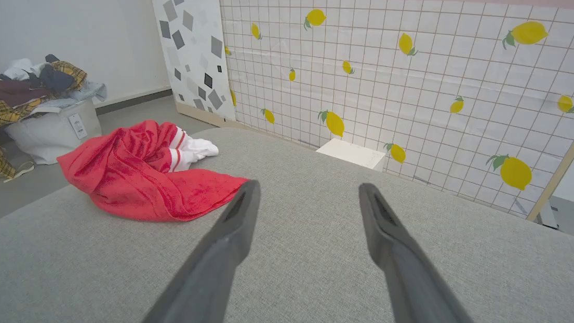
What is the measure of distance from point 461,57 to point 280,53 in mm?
632

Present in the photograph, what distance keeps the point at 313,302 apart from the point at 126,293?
0.18m

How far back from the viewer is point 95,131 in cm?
136.7

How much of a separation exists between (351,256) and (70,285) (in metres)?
0.28

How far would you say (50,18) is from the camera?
4.632 feet

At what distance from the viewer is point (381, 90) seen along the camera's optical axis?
33.27 inches

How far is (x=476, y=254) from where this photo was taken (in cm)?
26.3

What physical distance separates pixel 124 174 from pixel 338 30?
0.78 m

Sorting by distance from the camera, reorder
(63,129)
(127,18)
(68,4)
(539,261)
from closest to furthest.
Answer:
(539,261) < (63,129) < (68,4) < (127,18)

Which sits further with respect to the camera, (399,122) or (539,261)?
(399,122)

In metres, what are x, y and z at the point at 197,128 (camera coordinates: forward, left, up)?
(1.506, 0.514, 0.190)

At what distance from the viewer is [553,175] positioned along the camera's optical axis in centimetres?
64.0

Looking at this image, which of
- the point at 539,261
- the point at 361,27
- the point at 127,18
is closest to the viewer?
the point at 539,261

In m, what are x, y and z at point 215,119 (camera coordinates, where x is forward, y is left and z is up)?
(1.498, 0.410, 0.243)

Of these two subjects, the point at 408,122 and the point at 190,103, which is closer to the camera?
the point at 408,122

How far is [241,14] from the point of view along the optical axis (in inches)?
41.83

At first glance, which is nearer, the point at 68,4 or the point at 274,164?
the point at 274,164

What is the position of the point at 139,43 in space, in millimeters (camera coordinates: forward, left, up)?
(1791, 1013, 814)

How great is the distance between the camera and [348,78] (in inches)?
35.42

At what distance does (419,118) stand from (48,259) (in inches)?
35.50

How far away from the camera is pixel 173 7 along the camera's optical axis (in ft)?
4.24

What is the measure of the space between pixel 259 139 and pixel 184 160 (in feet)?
0.60

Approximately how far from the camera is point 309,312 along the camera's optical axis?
215mm
